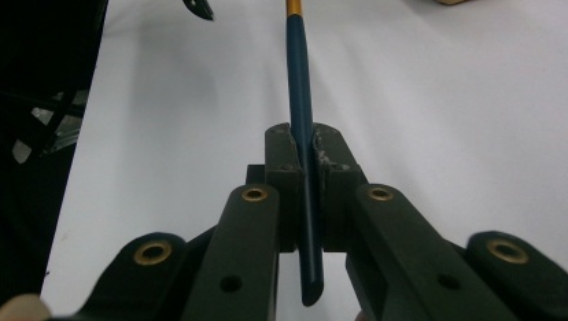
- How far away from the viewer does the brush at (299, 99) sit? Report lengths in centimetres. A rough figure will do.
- 11 cm
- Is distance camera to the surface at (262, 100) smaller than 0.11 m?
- no
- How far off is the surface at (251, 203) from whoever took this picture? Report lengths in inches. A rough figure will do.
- 3 in
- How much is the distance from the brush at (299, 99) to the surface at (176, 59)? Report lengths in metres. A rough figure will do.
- 0.19 m
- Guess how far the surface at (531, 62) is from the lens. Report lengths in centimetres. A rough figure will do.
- 18 cm
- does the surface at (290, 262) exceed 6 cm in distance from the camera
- yes
